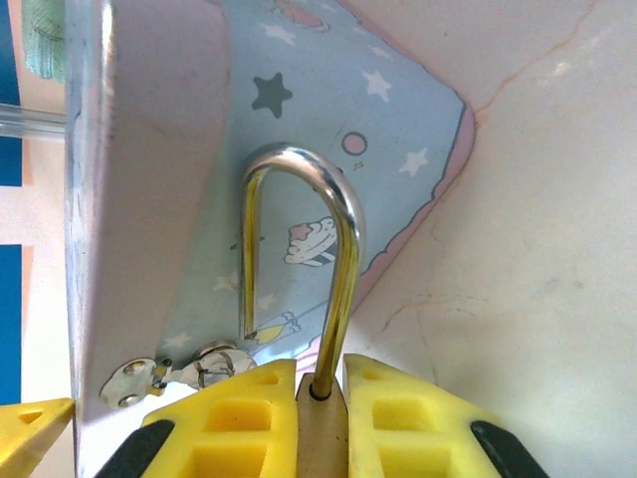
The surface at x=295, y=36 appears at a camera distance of 7 centimeters.
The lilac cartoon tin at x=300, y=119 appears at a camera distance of 7 centimeters.
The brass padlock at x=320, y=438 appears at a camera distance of 8 centimeters.
